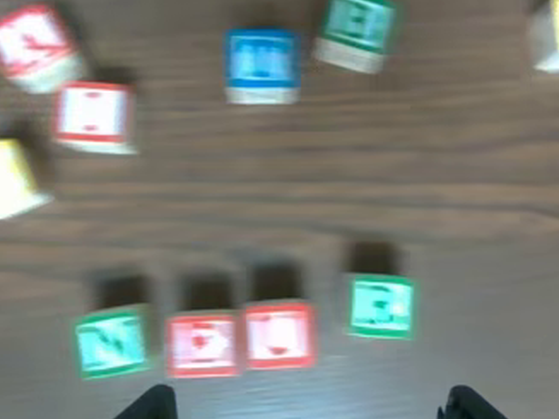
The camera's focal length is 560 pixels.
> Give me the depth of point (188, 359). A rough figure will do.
11 inches
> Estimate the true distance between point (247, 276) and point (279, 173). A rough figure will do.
2 inches
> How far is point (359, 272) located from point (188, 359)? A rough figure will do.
4 inches
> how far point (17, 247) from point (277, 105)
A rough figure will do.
6 inches
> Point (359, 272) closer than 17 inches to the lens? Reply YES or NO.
YES
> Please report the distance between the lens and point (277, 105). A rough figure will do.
12 inches
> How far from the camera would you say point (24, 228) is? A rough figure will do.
12 inches
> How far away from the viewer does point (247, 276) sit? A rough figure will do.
12 inches
